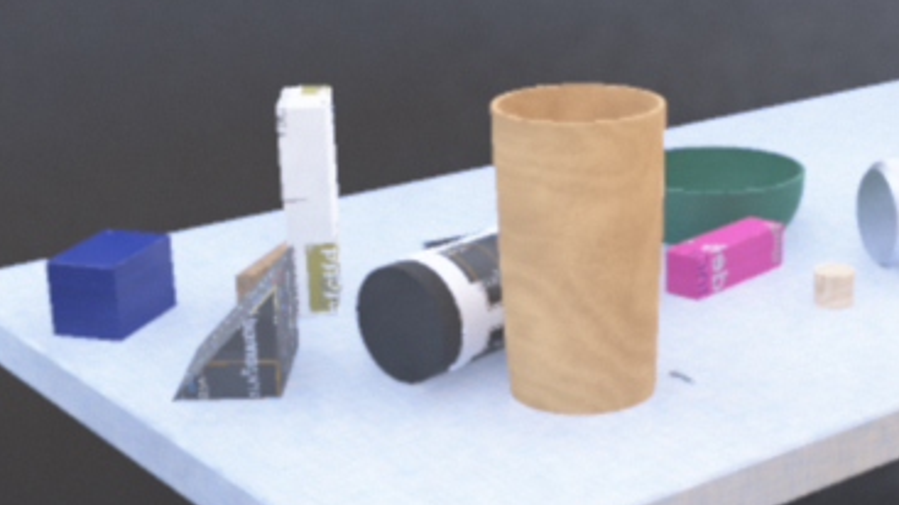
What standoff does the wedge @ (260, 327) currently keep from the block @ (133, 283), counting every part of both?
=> 44 millimeters
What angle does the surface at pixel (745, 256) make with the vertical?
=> 1°
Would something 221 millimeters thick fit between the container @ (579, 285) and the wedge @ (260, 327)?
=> no
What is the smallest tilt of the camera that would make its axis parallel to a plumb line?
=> 72°
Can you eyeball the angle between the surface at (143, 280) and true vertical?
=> 0°
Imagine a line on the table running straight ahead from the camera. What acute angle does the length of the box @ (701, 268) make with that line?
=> 46°
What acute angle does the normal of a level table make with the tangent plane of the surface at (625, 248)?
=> 2°
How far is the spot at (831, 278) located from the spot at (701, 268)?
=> 76 millimeters
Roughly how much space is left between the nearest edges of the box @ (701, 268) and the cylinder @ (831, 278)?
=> 51 millimeters
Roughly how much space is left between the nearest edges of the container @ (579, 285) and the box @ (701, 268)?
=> 107 millimeters
